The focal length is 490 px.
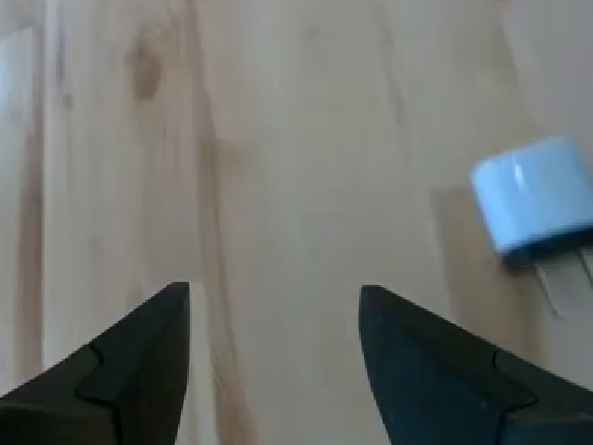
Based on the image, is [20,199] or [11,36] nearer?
[20,199]

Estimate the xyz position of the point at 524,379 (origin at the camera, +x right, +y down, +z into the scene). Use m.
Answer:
(0.030, 0.021, 0.069)

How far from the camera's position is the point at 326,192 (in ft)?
0.667

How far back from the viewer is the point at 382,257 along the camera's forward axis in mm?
192

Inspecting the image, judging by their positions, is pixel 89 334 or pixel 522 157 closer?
pixel 522 157

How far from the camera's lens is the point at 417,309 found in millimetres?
94

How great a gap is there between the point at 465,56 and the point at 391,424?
158 mm

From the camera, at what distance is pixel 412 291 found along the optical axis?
186 mm

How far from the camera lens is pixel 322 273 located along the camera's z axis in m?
0.196

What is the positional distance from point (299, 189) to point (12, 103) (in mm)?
181

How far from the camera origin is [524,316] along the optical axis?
0.176m

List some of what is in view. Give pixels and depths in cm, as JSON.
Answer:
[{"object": "white adapter", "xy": [540, 201], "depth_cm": 15.5}]

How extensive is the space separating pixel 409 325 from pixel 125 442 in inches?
1.95

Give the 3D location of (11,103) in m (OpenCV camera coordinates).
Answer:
(-0.164, -0.069, 0.262)

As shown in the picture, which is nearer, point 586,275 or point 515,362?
point 515,362

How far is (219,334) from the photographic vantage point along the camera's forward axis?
0.200 m

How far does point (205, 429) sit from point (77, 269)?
0.098 meters

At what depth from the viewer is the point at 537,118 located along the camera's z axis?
0.190 metres
